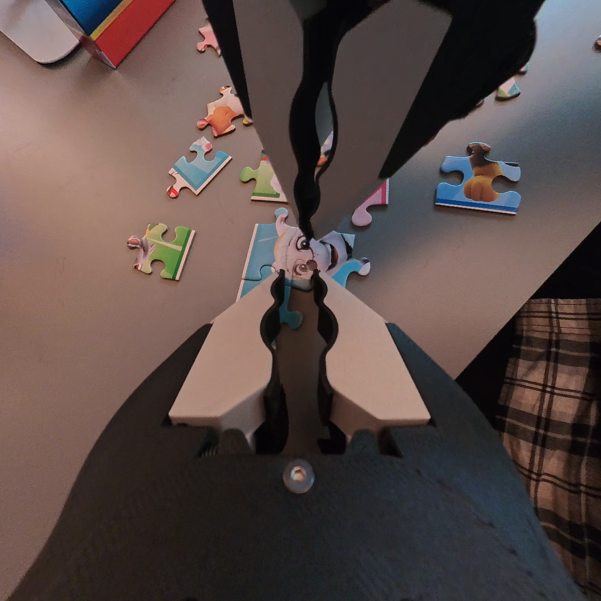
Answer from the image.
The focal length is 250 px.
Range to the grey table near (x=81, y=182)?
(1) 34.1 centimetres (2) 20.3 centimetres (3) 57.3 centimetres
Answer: (2) 20.3 centimetres
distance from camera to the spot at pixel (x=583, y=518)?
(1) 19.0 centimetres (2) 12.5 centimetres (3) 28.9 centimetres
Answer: (1) 19.0 centimetres
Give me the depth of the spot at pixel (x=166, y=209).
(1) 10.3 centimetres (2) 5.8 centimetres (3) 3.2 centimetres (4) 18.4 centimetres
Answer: (4) 18.4 centimetres
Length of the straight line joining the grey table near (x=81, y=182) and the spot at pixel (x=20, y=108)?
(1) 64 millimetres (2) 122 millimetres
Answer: (2) 122 millimetres
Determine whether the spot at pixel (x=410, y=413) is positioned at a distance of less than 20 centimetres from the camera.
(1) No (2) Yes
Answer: (2) Yes
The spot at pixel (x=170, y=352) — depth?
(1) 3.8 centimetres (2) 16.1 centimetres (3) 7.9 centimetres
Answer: (2) 16.1 centimetres
